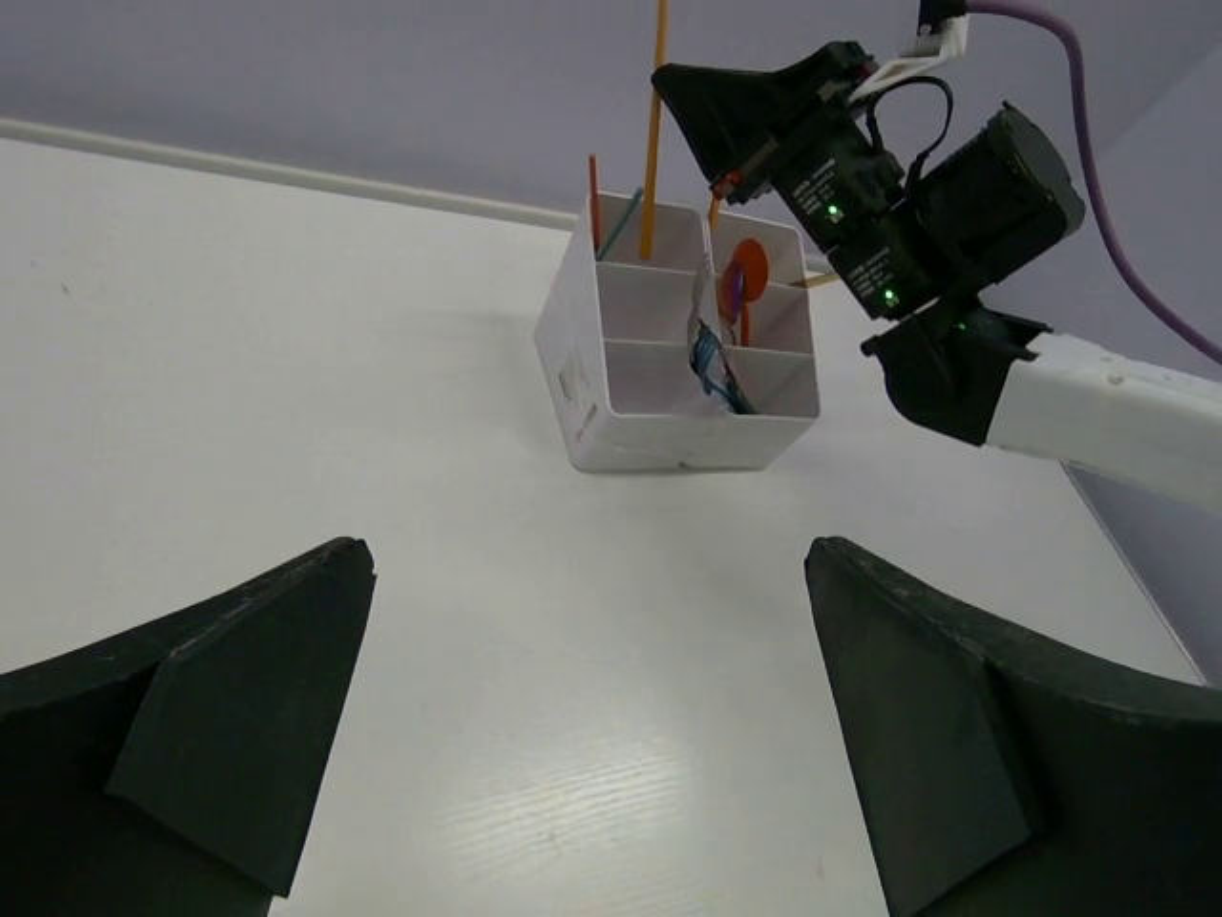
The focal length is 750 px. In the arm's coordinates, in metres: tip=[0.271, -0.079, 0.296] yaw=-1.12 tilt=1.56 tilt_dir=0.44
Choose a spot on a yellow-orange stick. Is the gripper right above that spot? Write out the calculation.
Yellow-orange stick: pixel (646, 214)
Going straight down, the gripper lands at: (378, 845)
Error right in the image ~ 0.095 m
Error up in the image ~ 0.386 m
Image right, in the arm's axes = (cos(yaw), sin(yaw)) = (cos(-1.12), sin(-1.12)) = (0.436, -0.900)
Image up, in the arm's axes = (-sin(yaw), cos(yaw)) = (0.900, 0.436)
Move = error right * image right + error up * image up = 0.095 * (0.436, -0.900) + 0.386 * (0.900, 0.436) = (0.389, 0.083) m
Goal = tip + move = (0.271, -0.079) + (0.389, 0.083) = (0.660, 0.004) m
Distance to move = sqrt(0.389**2 + 0.083**2) = 0.398 m
Lined up (within 0.02 m)? 0.398 >= 0.02, so no
